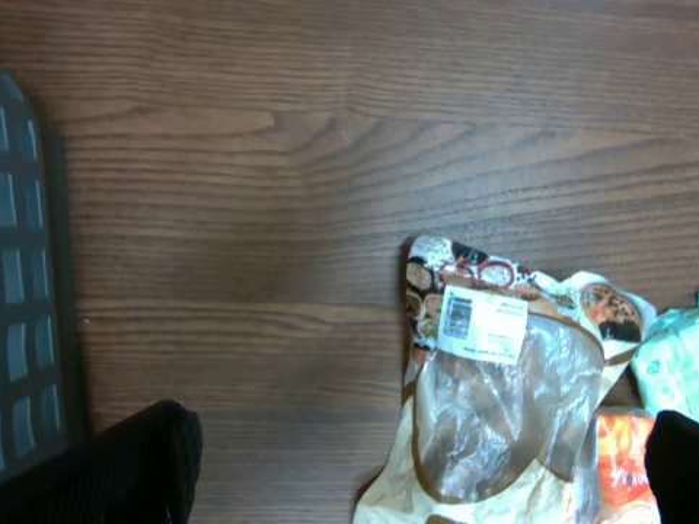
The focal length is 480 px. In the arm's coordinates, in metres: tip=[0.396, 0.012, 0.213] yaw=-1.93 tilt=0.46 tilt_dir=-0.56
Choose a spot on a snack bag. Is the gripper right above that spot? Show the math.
Snack bag: pixel (690, 364)
Spot straight below the gripper: (385, 311)
Gap right in the image ≈ 0.202 m
Gap up in the image ≈ -0.033 m
Image right, in the arm's axes = (cos(yaw), sin(yaw)) = (cos(-1.93), sin(-1.93)) = (-0.352, -0.936)
Image up, in the arm's axes = (-sin(yaw), cos(yaw)) = (0.936, -0.352)
Move = gap right * image right + gap up * image up = 0.202 * (-0.352, -0.936) + (-0.033) * (0.936, -0.352) = (-0.102, -0.177) m
Goal = tip + move = (0.396, 0.012) + (-0.102, -0.177) = (0.294, -0.165) m
Length of the move = sqrt((-0.102)^2 + (-0.177)^2) = 0.204 m
Lined up (within 0.02 m)? 0.204 >= 0.02, so no
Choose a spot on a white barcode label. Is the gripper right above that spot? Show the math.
White barcode label: pixel (484, 318)
Spot straight below the gripper: (385, 311)
Gap right in the image ≈ 0.055 m
Gap up in the image ≈ 0.001 m
Image right, in the arm's axes = (cos(yaw), sin(yaw)) = (cos(-1.93), sin(-1.93)) = (-0.352, -0.936)
Image up, in the arm's axes = (-sin(yaw), cos(yaw)) = (0.936, -0.352)
Move = gap right * image right + gap up * image up = 0.055 * (-0.352, -0.936) + 0.001 * (0.936, -0.352) = (-0.018, -0.052) m
Goal = tip + move = (0.396, 0.012) + (-0.018, -0.052) = (0.378, -0.040) m
Length of the move = sqrt((-0.018)^2 + (-0.052)^2) = 0.055 m
Lined up (within 0.02 m)? 0.055 >= 0.02, so no
